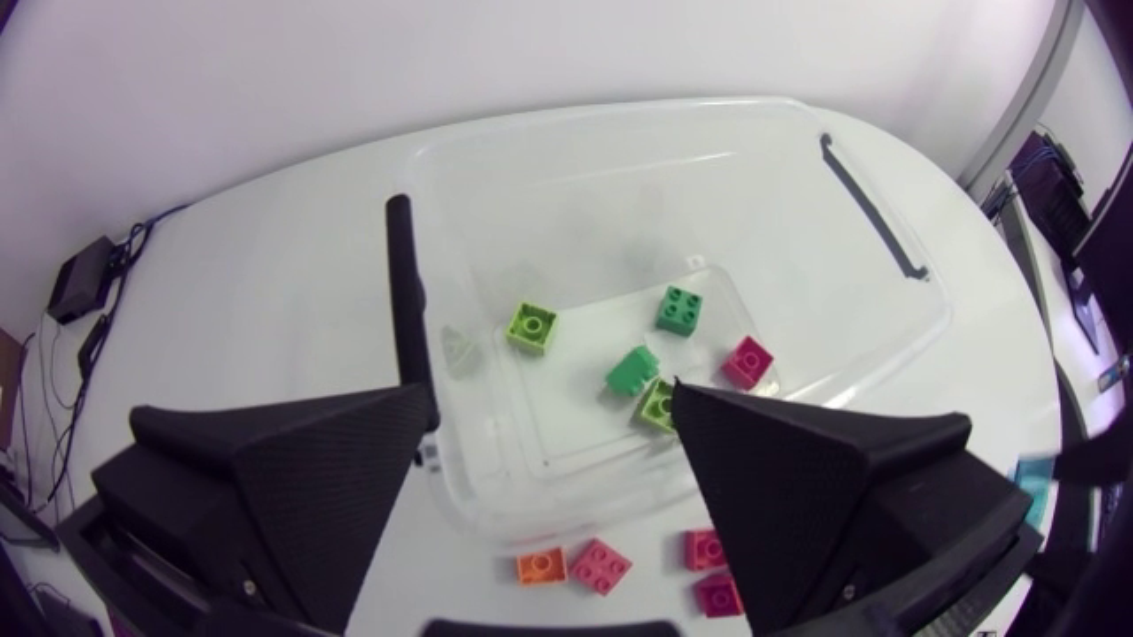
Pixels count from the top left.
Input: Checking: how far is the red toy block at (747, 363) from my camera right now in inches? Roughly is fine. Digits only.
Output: 12
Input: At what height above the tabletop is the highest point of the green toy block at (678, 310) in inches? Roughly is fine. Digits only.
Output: 1
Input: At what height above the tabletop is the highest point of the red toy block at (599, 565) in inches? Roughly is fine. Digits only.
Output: 1
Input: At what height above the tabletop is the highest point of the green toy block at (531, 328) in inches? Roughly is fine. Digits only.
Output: 1
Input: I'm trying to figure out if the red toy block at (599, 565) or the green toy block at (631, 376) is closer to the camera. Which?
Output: red toy block
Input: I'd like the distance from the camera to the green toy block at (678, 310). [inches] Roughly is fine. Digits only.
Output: 13
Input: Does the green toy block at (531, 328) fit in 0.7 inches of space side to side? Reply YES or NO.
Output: NO
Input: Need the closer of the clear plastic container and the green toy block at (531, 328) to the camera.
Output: clear plastic container
